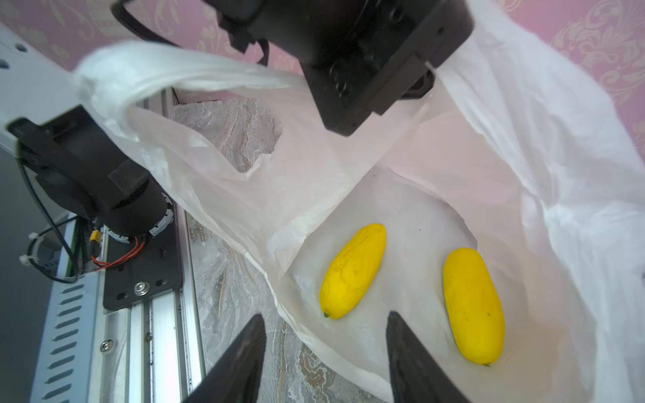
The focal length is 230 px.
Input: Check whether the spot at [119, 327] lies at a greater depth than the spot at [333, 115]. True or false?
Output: true
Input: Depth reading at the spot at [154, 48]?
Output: 7.7 cm
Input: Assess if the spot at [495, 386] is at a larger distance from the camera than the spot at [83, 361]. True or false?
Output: true
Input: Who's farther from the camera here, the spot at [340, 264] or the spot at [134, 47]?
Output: the spot at [340, 264]
